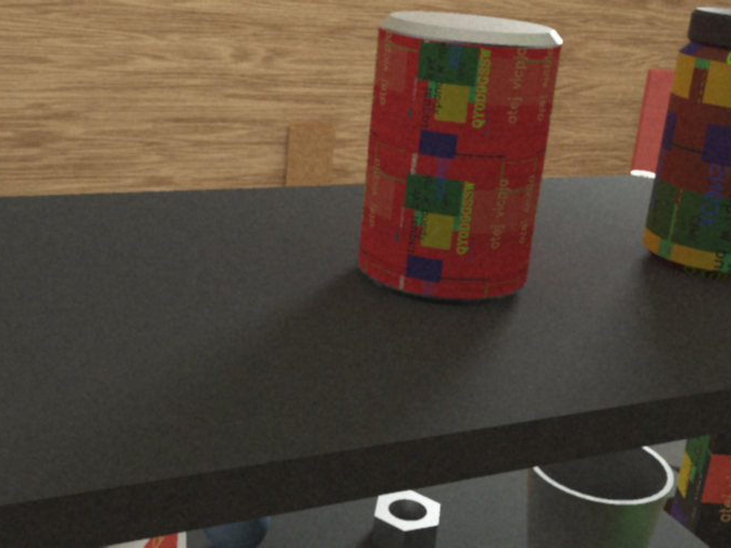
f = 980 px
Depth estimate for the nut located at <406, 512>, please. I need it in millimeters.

619 mm or so.

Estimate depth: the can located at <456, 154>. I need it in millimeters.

Looks like 376 mm.

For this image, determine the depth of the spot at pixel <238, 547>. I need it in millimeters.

It's about 565 mm away.

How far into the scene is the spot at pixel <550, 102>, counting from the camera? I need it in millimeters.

Its depth is about 391 mm.

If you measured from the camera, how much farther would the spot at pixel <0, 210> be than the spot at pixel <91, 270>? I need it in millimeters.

The gap is 64 mm.

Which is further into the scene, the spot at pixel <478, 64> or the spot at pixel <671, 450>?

The spot at pixel <671, 450>.

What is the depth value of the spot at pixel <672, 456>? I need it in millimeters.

About 1197 mm from the camera.

